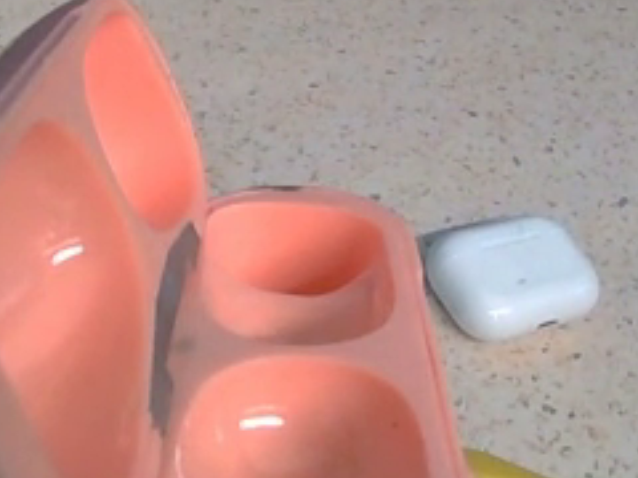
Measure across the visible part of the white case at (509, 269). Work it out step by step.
True span ≈ 4.5 cm
Edges: (497, 218), (526, 334)
Span in the image = √((526 − 497)² + (334 − 218)²) = 120 px
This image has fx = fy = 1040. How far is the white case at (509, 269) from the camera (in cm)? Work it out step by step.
Distance from the camera = focal length × true span / span in the image = 1040 × 4.5 / 120 = 39.0 cm
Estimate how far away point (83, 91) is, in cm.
7.7
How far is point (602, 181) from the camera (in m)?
0.442
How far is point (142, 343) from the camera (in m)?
0.069
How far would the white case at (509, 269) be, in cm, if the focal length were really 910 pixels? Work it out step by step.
Distance from the camera = focal length × true span / span in the image = 910 × 4.5 / 120 = 34.1 cm
